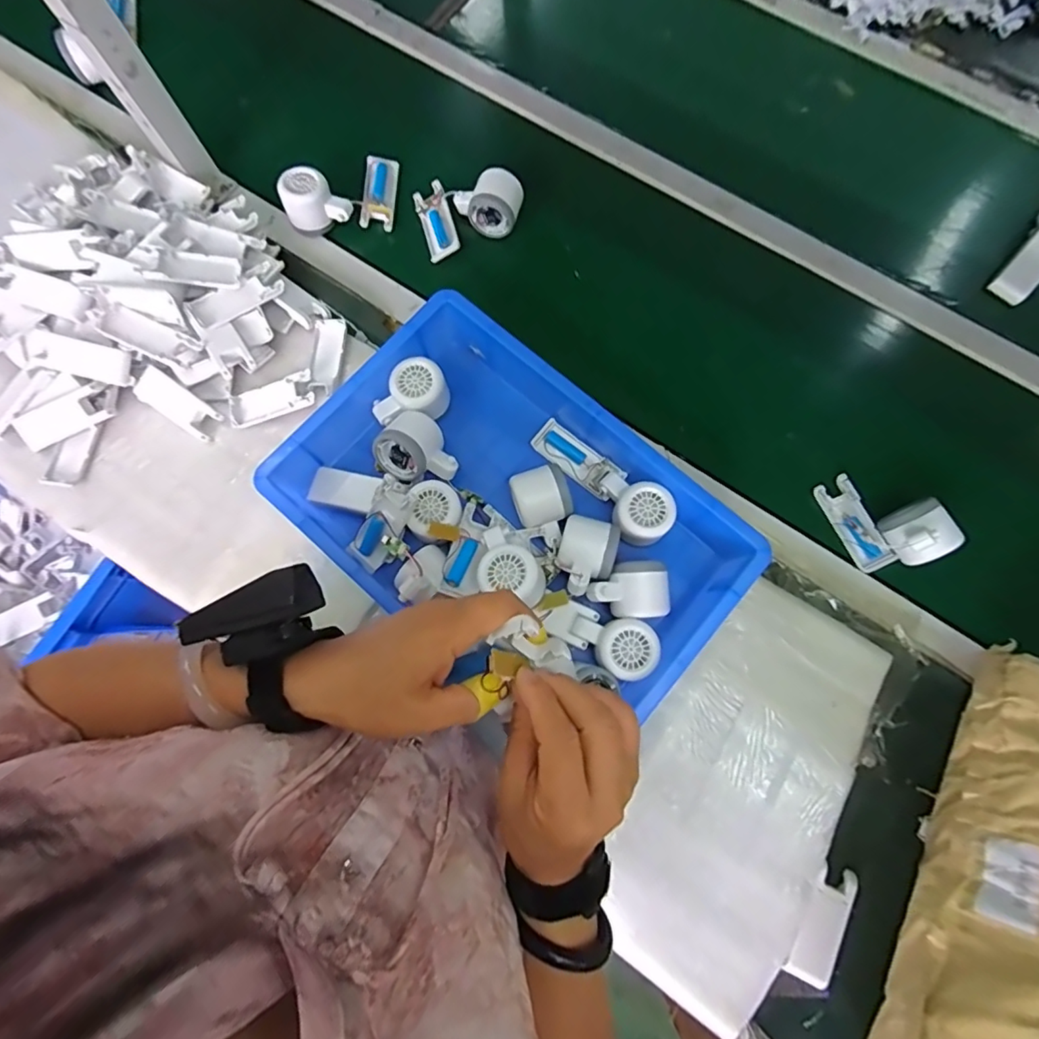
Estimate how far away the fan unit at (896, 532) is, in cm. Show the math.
Edge pixels: (814, 488), (964, 542)
Actual size ≈ 16.5 cm
Apparent size = √((964 − 814)² + (542 − 488)²) = 159 px
Focal length ≈ 540 px
Distance from the camera = focal length × actual size / apparent size = 540 × 16.5 / 159 = 56.0 cm
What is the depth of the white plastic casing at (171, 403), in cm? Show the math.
Edge pixels: (132, 386), (211, 439)
Actual size ≈ 10.8 cm
Apparent size = √((211 − 132)² + (439 − 386)²) = 95 px
Distance from the camera = focal length × actual size / apparent size = 540 × 10.8 / 95 = 61.4 cm
